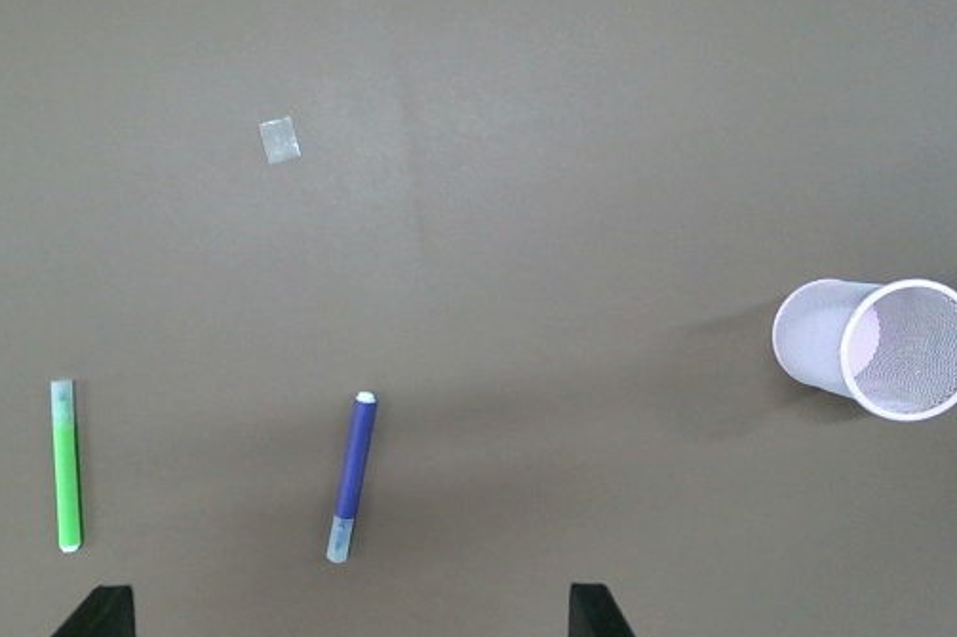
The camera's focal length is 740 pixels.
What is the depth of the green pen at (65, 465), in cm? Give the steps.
Actual size ≈ 13.1 cm
Edge pixels: (61, 379), (71, 552)
Apparent size = √((71 − 61)² + (552 − 379)²) = 173 px
Distance from the camera = focal length × actual size ÷ apparent size = 740 × 13.1 ÷ 173 = 56.0 cm
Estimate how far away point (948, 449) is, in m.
0.547
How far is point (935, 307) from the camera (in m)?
0.459
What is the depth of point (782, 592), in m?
0.561
